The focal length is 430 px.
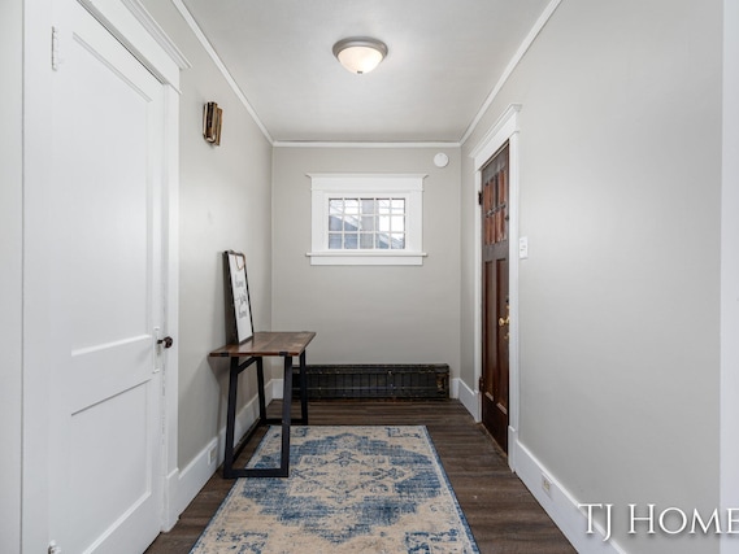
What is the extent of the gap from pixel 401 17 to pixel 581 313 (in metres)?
1.80

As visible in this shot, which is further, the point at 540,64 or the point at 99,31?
the point at 540,64

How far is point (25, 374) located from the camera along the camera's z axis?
49.0 inches

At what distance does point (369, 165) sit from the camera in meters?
4.57

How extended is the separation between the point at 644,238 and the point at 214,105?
2.35 m

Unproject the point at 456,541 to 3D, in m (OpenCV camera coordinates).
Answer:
(0.40, 1.22, 2.00)

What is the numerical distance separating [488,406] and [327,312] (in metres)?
1.90

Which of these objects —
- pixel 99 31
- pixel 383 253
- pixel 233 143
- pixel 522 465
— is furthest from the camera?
pixel 383 253

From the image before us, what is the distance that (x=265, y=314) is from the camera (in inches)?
167

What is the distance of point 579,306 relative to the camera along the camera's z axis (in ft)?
6.40

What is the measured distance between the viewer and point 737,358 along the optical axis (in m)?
1.12

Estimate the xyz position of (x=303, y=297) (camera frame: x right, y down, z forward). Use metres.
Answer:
(-0.70, 0.22, 4.57)

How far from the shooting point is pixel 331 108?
3.65 metres

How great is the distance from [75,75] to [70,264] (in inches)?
25.4

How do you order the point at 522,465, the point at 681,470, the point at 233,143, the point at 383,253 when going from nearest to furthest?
the point at 681,470 → the point at 522,465 → the point at 233,143 → the point at 383,253

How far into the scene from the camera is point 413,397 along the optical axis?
438 centimetres

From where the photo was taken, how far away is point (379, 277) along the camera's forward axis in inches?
180

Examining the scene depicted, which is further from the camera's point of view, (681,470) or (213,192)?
(213,192)

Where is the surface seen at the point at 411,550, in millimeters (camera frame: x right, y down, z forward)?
(185, 1221, 1932)

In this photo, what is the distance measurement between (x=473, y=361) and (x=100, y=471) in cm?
305

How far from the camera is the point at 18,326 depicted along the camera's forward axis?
1237mm

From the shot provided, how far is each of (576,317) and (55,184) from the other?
209 cm

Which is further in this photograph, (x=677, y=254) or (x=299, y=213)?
(x=299, y=213)
